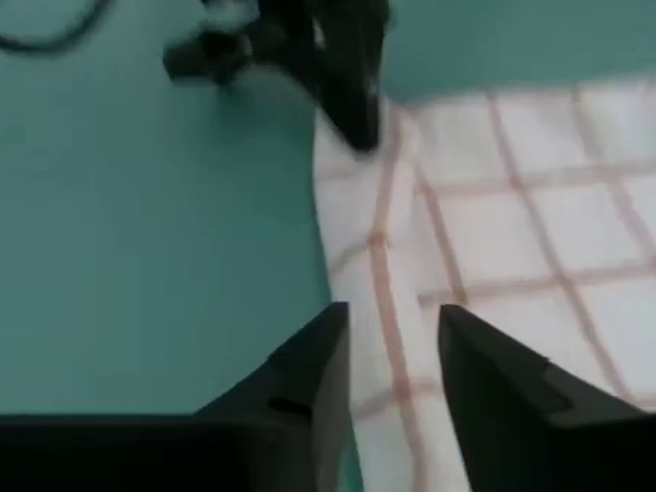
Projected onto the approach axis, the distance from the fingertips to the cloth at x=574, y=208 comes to 151 mm.
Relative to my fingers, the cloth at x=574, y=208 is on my right.
